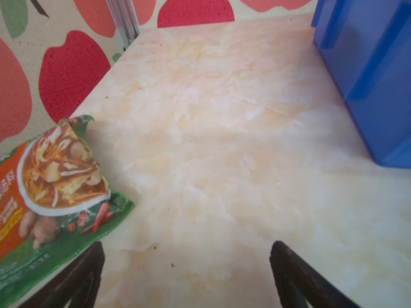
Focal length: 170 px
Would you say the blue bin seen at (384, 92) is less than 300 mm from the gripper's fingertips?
Yes.
